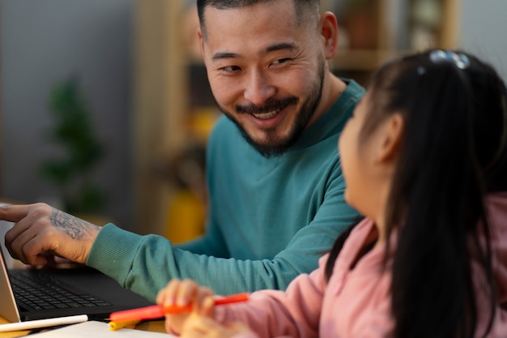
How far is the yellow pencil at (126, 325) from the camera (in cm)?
212.0
